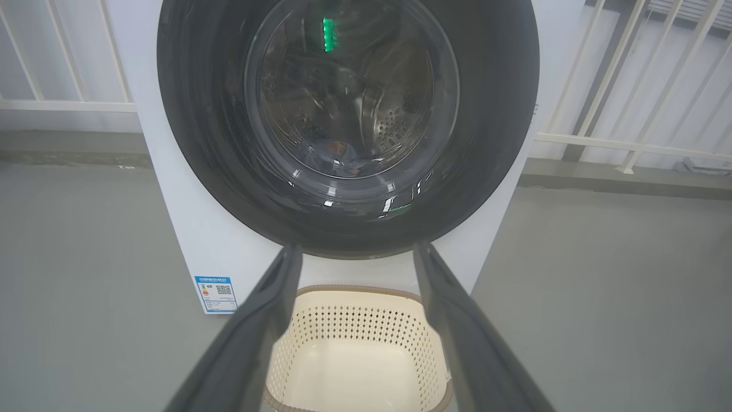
> what is distance of the surface at [439, 74] to the camera
37.4cm
> what is distance of the surface at [541, 341] to the camera
59.2cm
> what is distance of the surface at [508, 126] to the camera
36.5cm
> what is distance of the surface at [355, 123] to the camera
42.7cm
> what is distance of the surface at [249, 113] to the camera
38.9cm
